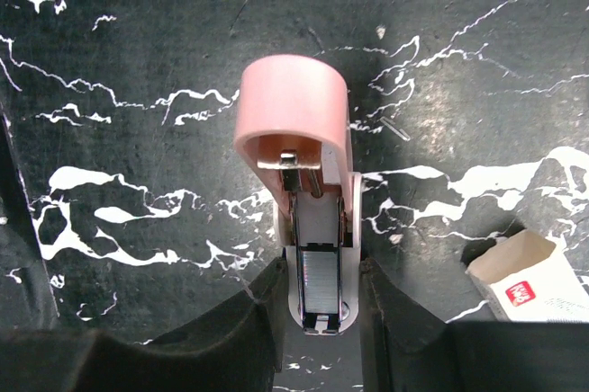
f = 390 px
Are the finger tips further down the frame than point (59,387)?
No.
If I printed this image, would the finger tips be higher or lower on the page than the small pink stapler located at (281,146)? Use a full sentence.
In the image, the finger tips appear lower than the small pink stapler located at (281,146).
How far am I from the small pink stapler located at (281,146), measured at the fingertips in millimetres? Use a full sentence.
From the end effector fingertips to the small pink stapler it is 73 millimeters.
